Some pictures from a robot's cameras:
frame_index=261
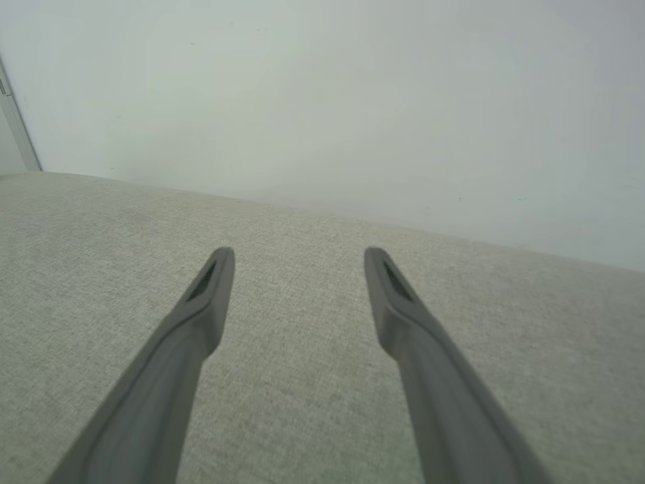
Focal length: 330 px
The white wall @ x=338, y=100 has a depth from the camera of forty-five centimetres.
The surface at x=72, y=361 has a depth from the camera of fourteen centimetres.
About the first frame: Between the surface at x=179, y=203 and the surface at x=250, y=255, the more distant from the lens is the surface at x=179, y=203.
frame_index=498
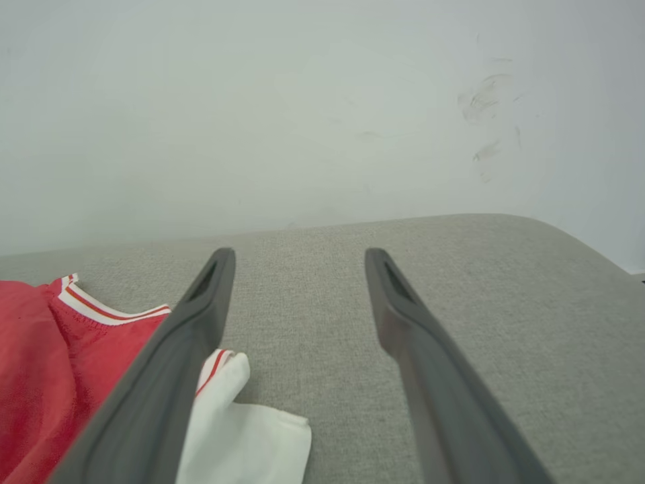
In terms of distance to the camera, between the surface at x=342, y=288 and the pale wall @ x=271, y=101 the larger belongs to the pale wall @ x=271, y=101.
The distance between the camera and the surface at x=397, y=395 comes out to twenty-one centimetres.
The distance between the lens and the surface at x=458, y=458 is six centimetres.
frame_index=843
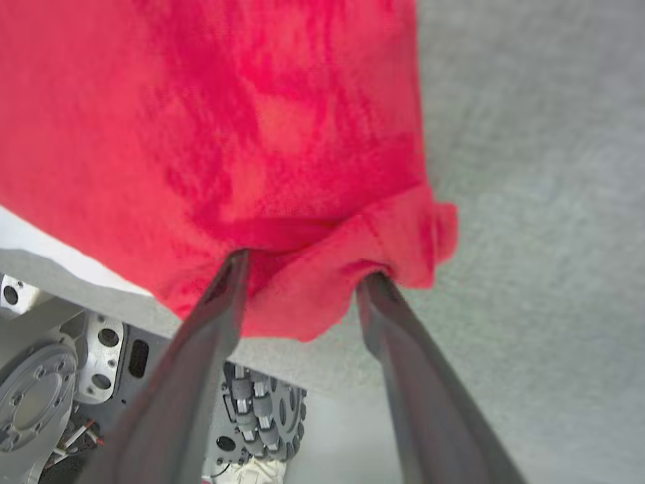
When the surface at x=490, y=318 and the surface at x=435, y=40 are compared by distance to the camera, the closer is the surface at x=435, y=40.
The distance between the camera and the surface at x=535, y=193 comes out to eleven centimetres.
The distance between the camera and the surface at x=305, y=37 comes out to nine centimetres.
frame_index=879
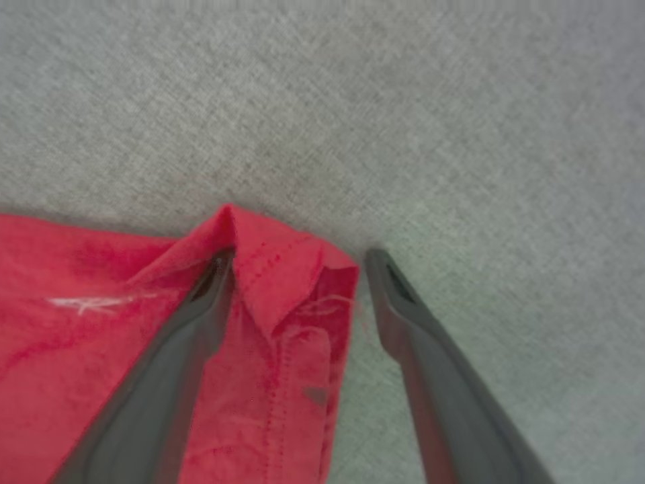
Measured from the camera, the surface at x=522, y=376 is twelve centimetres away.
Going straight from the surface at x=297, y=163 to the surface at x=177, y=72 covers four centimetres.
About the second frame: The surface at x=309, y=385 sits twenty-one centimetres from the camera.
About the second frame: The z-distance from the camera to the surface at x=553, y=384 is twenty-one centimetres.
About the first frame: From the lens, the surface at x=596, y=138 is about thirty-seven centimetres away.
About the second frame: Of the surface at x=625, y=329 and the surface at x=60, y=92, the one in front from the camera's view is the surface at x=625, y=329.
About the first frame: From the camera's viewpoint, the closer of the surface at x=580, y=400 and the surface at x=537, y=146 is the surface at x=580, y=400.
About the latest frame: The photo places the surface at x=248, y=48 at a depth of seven centimetres.
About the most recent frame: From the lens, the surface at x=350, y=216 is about nine centimetres away.
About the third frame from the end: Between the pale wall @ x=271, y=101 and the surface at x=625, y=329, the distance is forty-nine centimetres.
